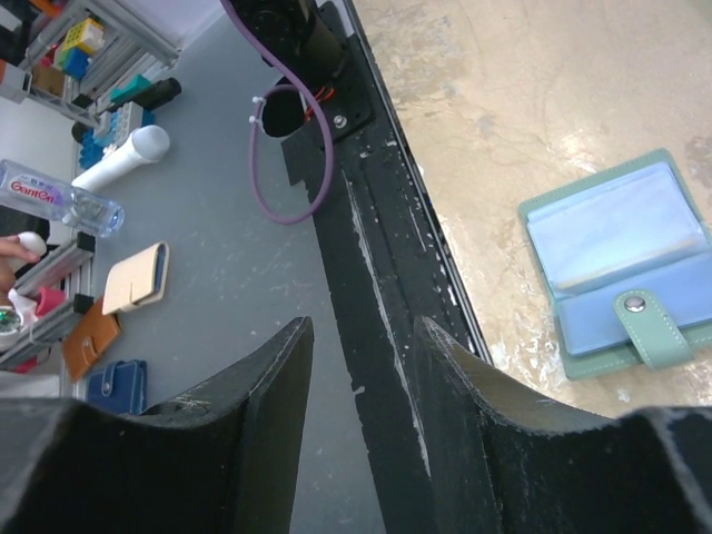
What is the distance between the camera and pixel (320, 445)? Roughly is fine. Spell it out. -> Thirty-eight centimetres.
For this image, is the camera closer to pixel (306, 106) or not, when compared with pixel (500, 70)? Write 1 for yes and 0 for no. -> 0
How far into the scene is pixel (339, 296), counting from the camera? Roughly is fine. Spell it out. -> Forty-one centimetres.
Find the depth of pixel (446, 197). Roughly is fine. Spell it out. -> Thirty-eight centimetres.
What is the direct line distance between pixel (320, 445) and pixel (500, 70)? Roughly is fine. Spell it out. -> Thirty-seven centimetres.
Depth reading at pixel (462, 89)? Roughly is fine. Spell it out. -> Forty centimetres.
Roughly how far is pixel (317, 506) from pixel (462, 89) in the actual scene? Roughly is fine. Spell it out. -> Thirty-nine centimetres.
